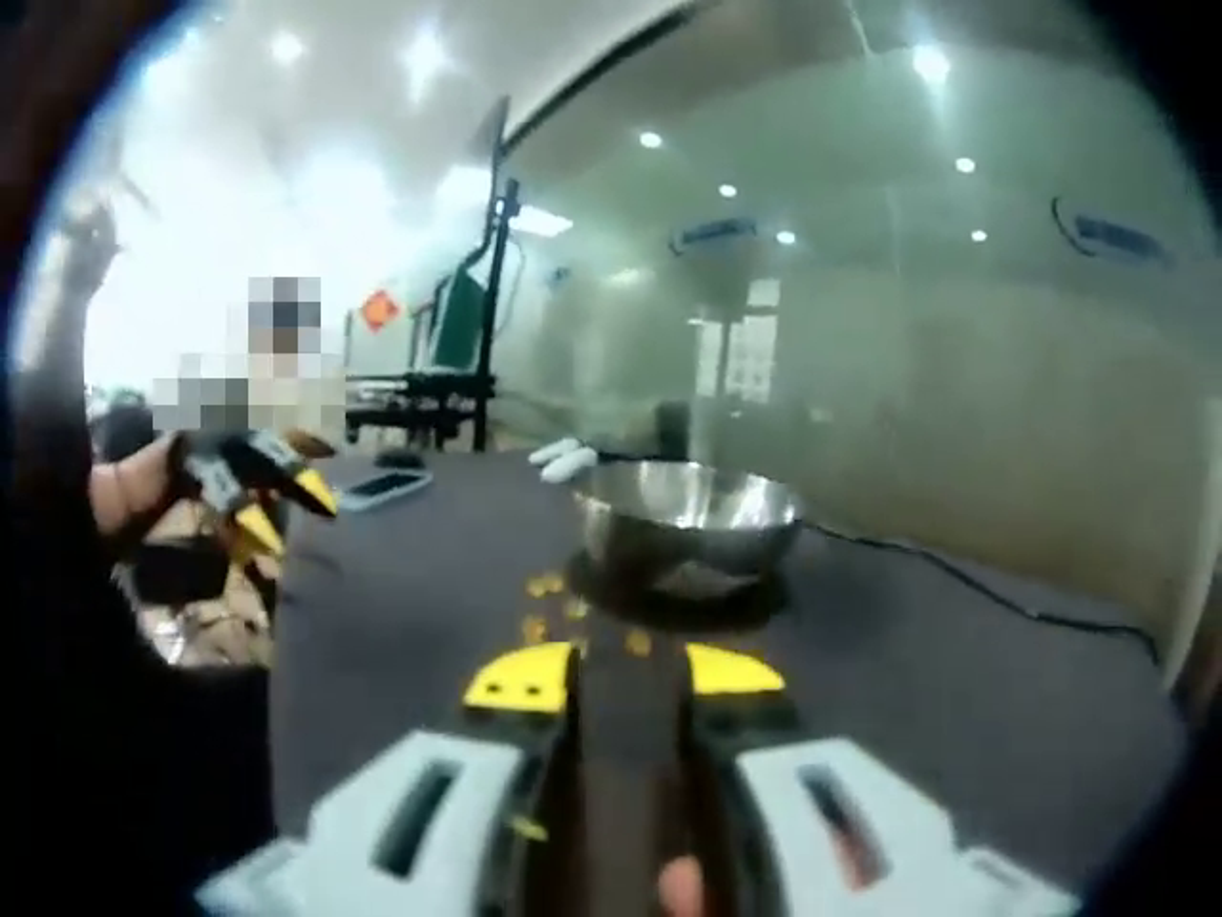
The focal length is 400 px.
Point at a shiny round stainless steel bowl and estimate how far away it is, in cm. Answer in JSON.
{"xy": [694, 530], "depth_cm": 23.8}
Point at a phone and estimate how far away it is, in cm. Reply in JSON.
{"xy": [388, 486], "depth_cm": 49.9}
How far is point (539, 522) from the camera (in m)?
0.466
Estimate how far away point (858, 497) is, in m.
0.557
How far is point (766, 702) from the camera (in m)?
0.074
